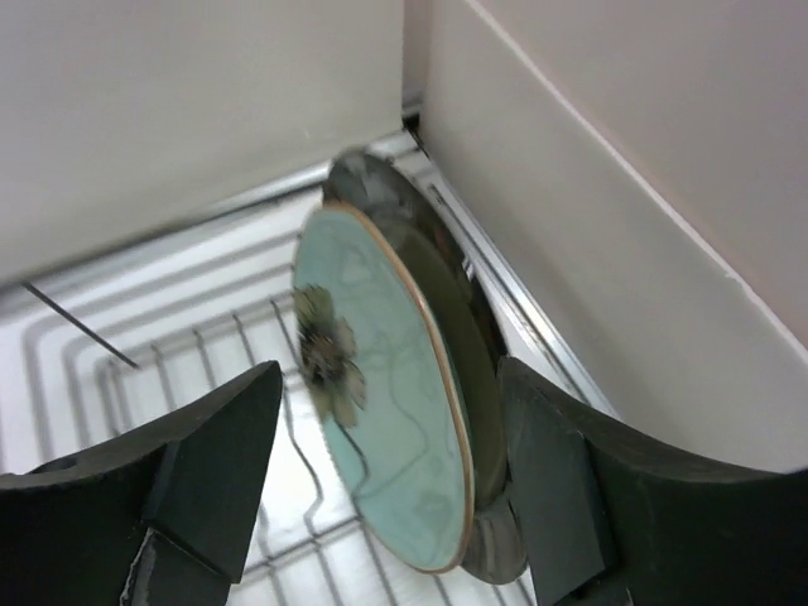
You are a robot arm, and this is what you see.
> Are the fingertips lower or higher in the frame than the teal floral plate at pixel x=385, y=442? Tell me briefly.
In the frame, the fingertips appear higher than the teal floral plate at pixel x=385, y=442.
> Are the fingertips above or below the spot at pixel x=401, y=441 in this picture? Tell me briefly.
The fingertips appear above the spot at pixel x=401, y=441 in the picture.
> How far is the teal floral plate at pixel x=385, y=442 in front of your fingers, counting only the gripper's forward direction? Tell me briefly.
I'd say 2.9 centimeters.
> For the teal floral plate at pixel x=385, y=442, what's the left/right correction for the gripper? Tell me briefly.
Just about 0.5 centimeters left.
